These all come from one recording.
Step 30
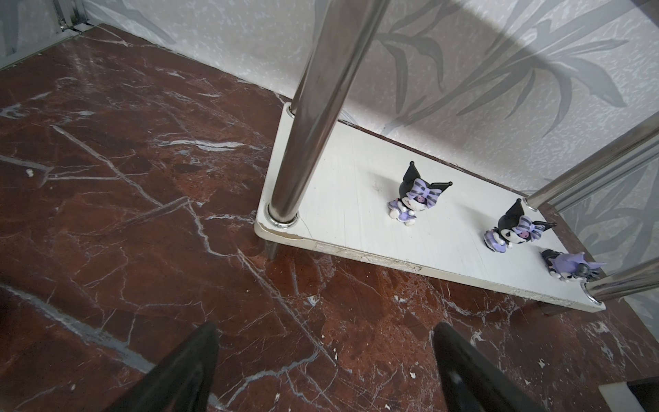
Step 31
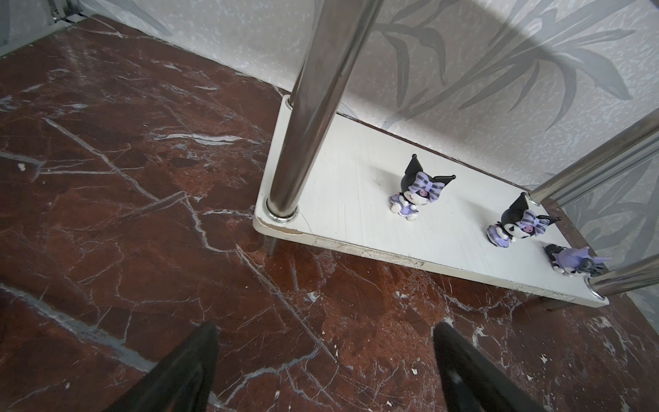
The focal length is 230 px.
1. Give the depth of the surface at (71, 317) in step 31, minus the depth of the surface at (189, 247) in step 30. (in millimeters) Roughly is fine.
-62
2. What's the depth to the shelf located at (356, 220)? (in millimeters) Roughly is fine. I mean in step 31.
228
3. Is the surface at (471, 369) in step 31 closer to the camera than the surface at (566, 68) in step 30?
yes
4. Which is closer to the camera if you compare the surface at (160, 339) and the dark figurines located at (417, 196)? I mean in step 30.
surface at (160, 339)
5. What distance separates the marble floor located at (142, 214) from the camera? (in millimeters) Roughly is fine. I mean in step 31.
219
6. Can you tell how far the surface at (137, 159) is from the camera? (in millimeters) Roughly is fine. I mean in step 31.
248
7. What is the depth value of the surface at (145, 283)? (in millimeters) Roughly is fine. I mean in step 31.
189
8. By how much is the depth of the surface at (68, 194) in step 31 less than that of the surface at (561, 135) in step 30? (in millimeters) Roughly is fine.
358
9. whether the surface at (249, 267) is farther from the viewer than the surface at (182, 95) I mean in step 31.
no
